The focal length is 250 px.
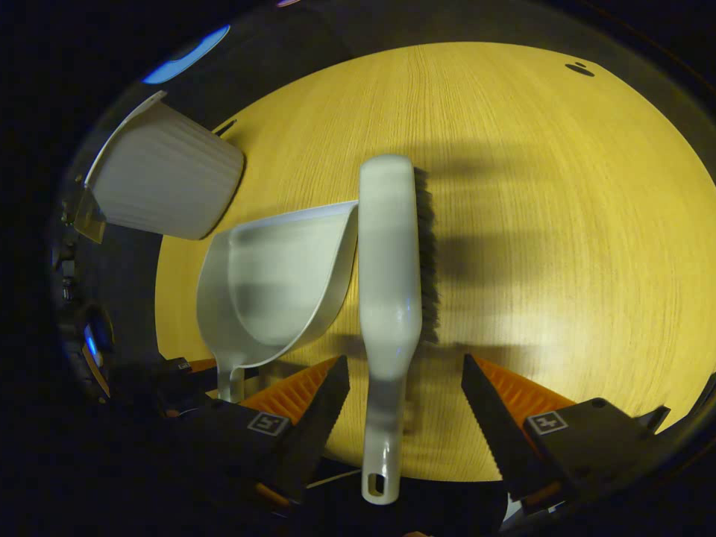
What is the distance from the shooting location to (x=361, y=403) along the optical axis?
0.16m

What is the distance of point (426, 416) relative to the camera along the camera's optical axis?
0.14m

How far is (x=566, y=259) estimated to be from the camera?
4.52 inches

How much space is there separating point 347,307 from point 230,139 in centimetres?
40.3

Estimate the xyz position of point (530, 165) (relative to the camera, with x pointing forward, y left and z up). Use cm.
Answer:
(13.2, -12.8, 9.4)

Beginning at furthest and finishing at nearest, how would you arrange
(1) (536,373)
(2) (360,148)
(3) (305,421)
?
(2) (360,148) → (1) (536,373) → (3) (305,421)

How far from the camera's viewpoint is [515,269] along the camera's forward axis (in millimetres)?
130

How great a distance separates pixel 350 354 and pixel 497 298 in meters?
0.11

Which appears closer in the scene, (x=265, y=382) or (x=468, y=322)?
(x=468, y=322)

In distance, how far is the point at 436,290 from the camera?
0.15 meters

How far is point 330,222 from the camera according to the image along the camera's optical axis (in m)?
0.19

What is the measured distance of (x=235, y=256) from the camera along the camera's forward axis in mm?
234

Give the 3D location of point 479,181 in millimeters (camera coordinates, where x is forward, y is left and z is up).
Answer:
(148, -87, 74)

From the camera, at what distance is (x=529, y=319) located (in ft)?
0.40

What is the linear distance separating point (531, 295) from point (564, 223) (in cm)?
6.6

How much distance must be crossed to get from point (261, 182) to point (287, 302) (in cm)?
16.1

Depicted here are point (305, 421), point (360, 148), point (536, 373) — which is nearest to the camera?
point (305, 421)

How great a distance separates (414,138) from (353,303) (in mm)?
165

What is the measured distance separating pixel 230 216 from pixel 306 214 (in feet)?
0.43

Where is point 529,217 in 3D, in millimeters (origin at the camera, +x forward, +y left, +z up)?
(130, -116, 42)

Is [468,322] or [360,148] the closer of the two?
[468,322]

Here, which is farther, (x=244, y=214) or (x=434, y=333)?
(x=244, y=214)

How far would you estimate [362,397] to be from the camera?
0.522 feet
